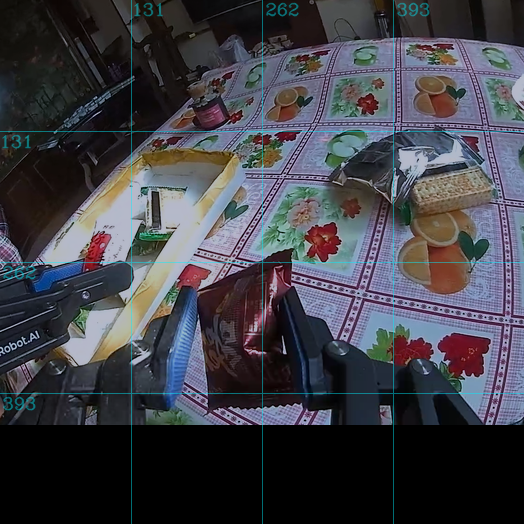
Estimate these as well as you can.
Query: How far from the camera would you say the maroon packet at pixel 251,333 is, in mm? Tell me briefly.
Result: It's about 93 mm away.
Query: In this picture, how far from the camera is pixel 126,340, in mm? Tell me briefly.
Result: Its depth is about 211 mm.
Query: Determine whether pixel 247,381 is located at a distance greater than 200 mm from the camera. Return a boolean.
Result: False
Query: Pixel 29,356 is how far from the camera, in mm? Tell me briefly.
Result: 73 mm.
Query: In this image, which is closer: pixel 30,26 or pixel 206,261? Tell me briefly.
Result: Pretty sure it's pixel 206,261.
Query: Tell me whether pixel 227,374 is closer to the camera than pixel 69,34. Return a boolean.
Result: True
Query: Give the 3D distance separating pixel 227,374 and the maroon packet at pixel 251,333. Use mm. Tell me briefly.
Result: approx 21 mm
